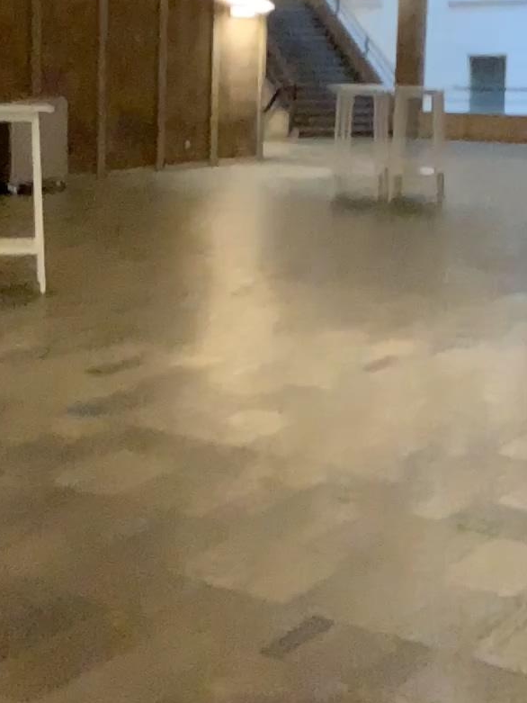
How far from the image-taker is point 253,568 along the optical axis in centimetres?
439

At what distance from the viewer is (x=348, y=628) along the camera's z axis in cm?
400

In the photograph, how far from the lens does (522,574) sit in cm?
445

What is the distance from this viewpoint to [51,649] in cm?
376

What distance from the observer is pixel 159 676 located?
3.65 m
